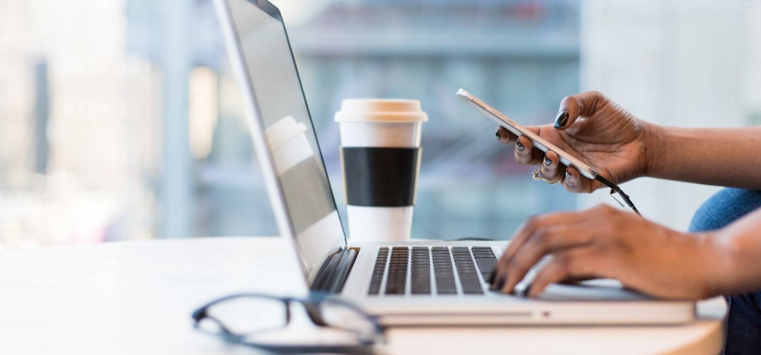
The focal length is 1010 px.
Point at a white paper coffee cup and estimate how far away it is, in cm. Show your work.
Position in the image: (380, 166)
Opposite edges: (380, 240), (381, 99)
Apparent size = √((381 - 380)² + (240 - 99)²) = 141 px
True size ≈ 14.8 cm
Distance = focal length · true size / apparent size = 1010 · 14.8 / 141 = 106.0 cm
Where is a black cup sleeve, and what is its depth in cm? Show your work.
Position in the image: (380, 176)
Opposite edges: (343, 175), (417, 176)
Apparent size = √((417 - 343)² + (176 - 175)²) = 74 px
True size ≈ 7.7 cm
Distance = focal length · true size / apparent size = 1010 · 7.7 / 74 = 105.1 cm
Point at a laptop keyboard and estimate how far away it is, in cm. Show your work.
Position in the image: (422, 271)
Opposite edges: (372, 274), (495, 263)
Apparent size = √((495 - 372)² + (274 - 263)²) = 123 px
True size ≈ 9.8 cm
Distance = focal length · true size / apparent size = 1010 · 9.8 / 123 = 80.5 cm
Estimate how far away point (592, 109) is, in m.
1.09
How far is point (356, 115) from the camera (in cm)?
104.1
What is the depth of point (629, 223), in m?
0.72
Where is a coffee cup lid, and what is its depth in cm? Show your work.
Position in the image: (380, 111)
Opposite edges: (336, 112), (424, 112)
Apparent size = 424 - 336 = 88 px
True size ≈ 9.2 cm
Distance = focal length · true size / apparent size = 1010 · 9.2 / 88 = 105.6 cm
